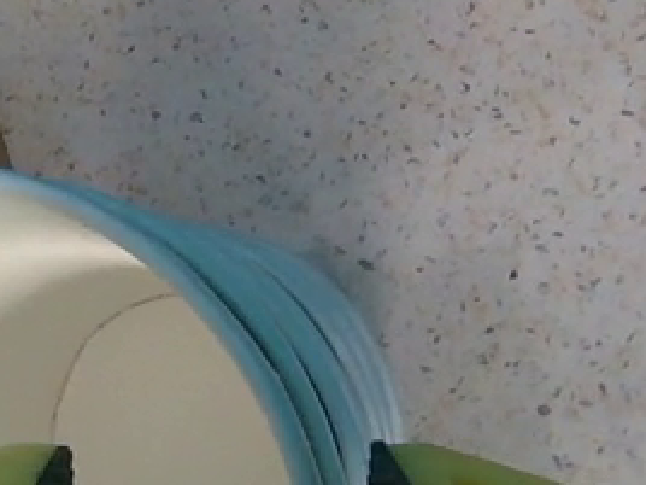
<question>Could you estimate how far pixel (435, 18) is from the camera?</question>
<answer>~30.3 cm</answer>
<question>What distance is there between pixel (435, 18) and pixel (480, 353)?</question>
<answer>~10.5 cm</answer>
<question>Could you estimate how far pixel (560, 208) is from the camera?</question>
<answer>~29.5 cm</answer>
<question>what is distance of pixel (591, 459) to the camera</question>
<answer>~29.2 cm</answer>
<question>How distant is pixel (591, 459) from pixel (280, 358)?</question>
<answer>~20.5 cm</answer>
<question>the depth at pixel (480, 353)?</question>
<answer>~29.7 cm</answer>
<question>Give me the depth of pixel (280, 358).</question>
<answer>~11.1 cm</answer>
